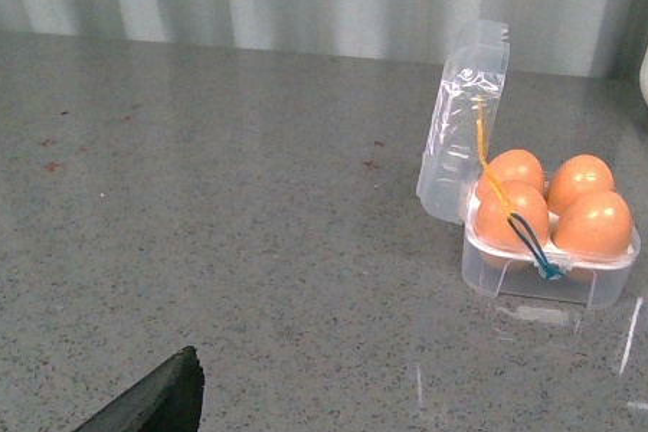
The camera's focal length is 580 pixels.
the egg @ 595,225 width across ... 40 mm
